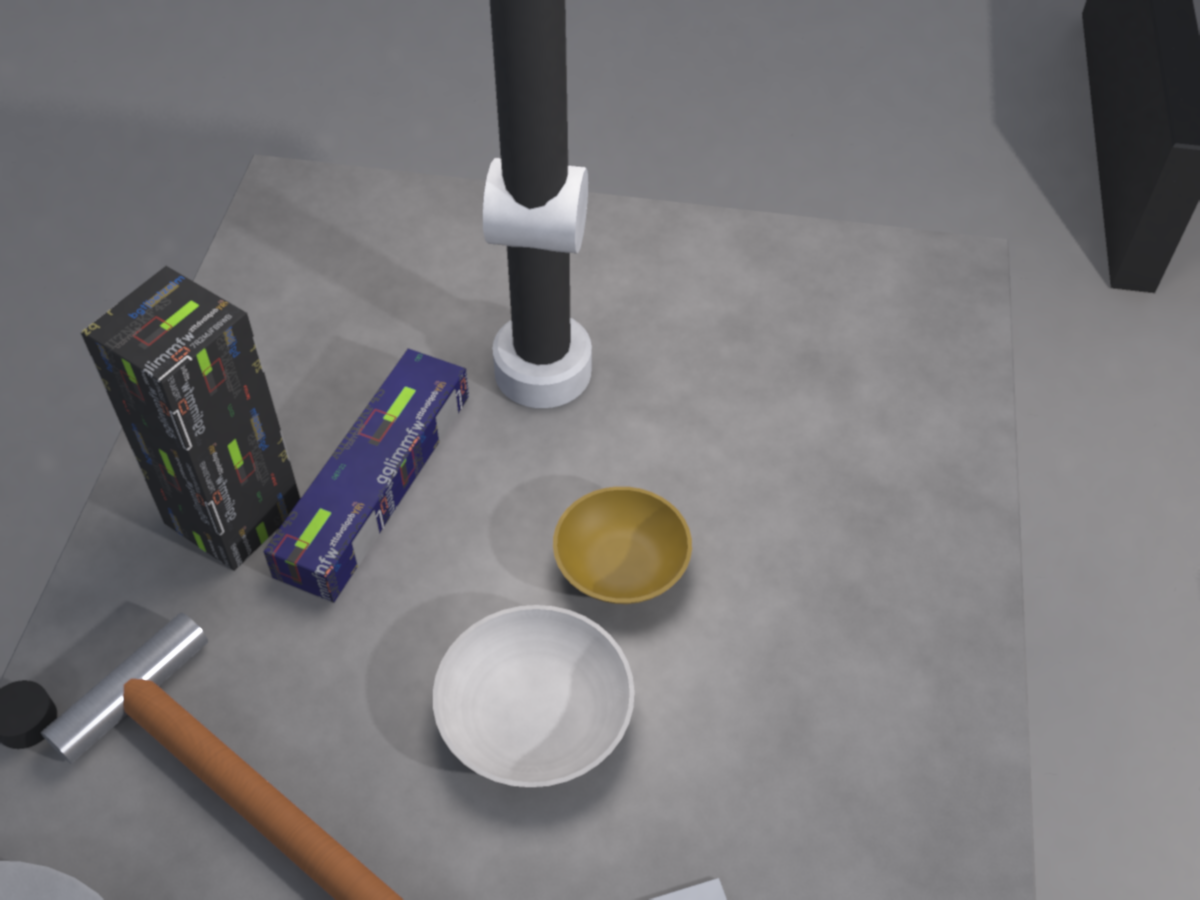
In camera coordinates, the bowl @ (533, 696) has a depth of 86 centimetres.
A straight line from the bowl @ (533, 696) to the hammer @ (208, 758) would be 20 centimetres long.
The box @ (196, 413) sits 80 centimetres from the camera.
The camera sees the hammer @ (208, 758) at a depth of 81 centimetres.
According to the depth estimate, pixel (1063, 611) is 177 centimetres from the camera.
